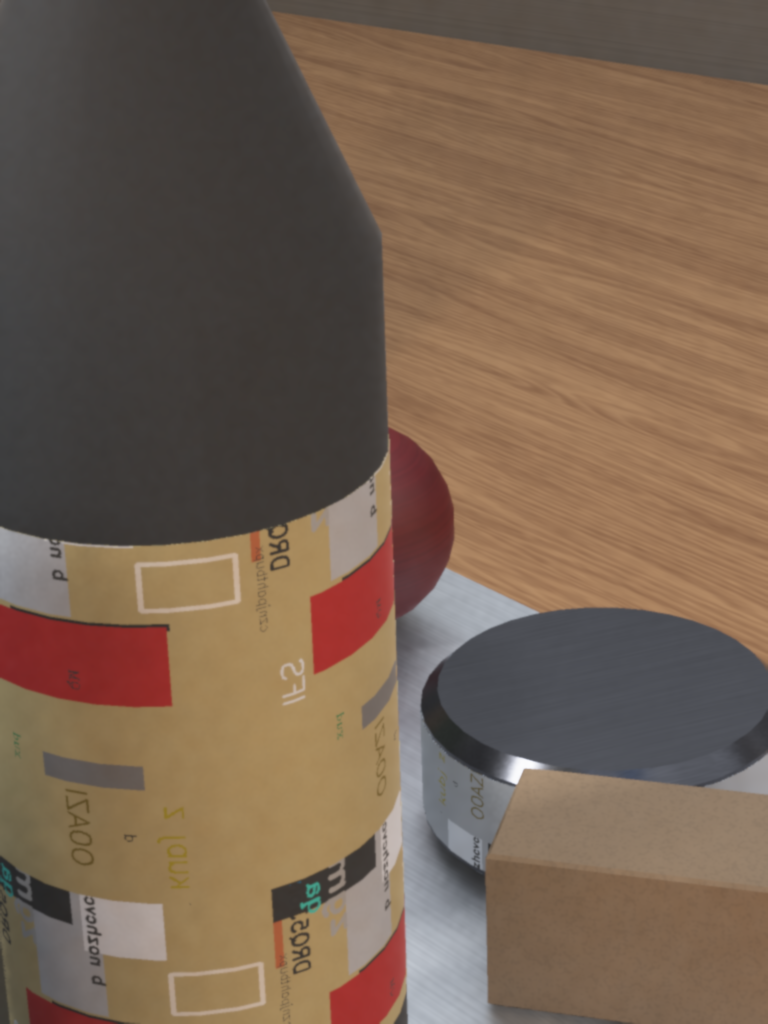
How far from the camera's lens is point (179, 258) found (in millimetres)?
378

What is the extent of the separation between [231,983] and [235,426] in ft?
0.34

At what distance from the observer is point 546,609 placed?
244.4 cm

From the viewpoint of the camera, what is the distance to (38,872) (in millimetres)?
428

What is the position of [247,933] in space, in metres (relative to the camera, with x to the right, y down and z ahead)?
(-0.023, 0.071, 0.426)

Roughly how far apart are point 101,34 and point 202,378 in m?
0.05

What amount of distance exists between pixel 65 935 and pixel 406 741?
0.690ft

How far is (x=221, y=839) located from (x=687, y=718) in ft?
0.59

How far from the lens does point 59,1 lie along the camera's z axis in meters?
0.38

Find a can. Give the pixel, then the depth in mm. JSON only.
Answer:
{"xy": [586, 713], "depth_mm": 571}

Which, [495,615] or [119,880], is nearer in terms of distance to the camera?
[119,880]

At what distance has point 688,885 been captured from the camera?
0.51 metres

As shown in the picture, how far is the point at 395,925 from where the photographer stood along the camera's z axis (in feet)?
1.49

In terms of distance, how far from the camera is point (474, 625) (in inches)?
27.02

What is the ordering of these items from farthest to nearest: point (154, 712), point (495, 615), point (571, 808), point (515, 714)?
point (495, 615), point (515, 714), point (571, 808), point (154, 712)

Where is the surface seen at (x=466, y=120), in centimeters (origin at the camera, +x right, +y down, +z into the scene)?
(12.9, -61.1, 394.2)

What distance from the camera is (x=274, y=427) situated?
391mm

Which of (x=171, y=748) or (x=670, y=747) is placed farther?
(x=670, y=747)
